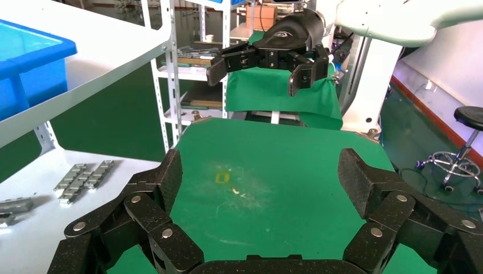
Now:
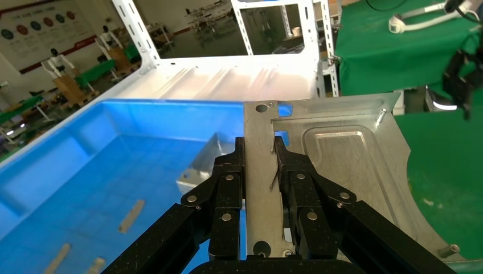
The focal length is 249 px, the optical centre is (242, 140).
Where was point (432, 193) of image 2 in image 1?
[242, 184]
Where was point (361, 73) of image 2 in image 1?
[247, 88]
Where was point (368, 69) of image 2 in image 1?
[253, 86]
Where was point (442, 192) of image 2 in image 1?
[248, 184]
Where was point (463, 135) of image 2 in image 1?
[283, 142]
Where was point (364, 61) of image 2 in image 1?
[251, 78]
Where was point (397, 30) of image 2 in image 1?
hidden
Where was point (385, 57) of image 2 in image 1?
[267, 79]
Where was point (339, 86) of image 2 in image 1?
[228, 96]
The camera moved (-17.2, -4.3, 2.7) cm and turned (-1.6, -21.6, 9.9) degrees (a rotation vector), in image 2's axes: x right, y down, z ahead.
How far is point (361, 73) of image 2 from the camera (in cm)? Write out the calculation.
Same point in image 1: (247, 88)
Lens distortion: small
With the camera's turn undone = (247, 88) rotated by (1.6, 21.6, -9.9) degrees = (335, 68)
Parallax in x = 335 - 361 = -26 px
Pixels from centre = 335 - 242 = 93 px
Depth = (focal length * move right - pixels from centre * move ahead) / parallax = (249 * (-17.2) - 93 * 2.7) / (-26) = (-4282.8 - 251.1) / (-26) = -4533.9 / (-26) = 174.4 cm
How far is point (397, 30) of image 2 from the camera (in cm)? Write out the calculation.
Same point in image 1: hidden, so can't triangulate
Depth ≈ 171.0 cm
